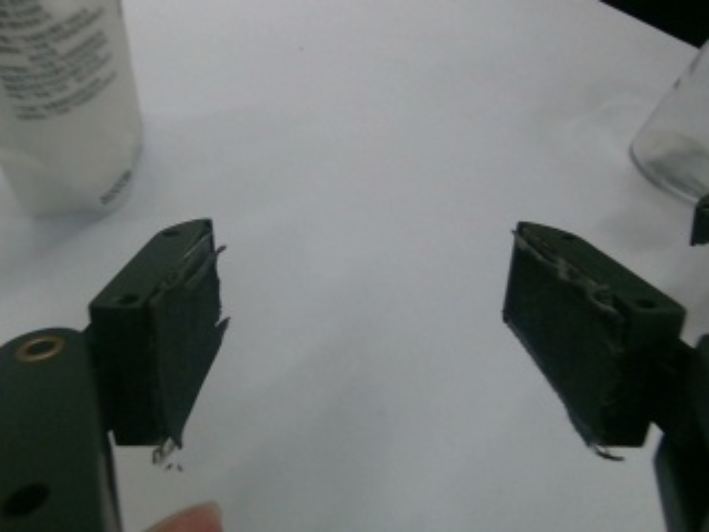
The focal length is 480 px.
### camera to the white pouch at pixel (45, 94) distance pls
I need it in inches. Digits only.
5.9

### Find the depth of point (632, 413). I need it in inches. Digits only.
3.1

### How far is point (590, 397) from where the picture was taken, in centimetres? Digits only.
8.3

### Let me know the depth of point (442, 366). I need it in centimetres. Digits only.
18.6

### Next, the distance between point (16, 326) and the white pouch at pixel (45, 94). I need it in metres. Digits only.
0.080

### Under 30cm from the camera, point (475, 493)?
yes

